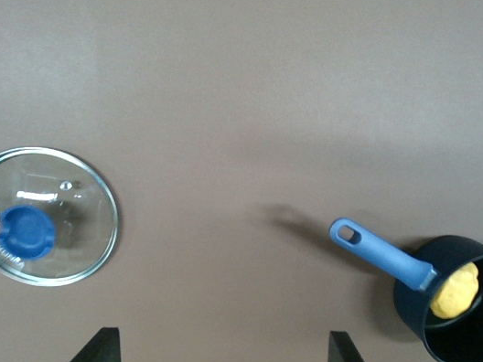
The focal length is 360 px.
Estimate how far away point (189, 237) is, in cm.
45.7
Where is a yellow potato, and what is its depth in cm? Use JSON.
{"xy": [455, 297], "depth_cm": 47.8}
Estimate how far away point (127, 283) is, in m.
0.464
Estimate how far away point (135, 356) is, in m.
0.497
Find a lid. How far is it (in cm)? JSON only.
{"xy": [41, 213], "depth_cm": 37.3}
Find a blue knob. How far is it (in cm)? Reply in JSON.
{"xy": [27, 230], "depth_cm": 37.9}
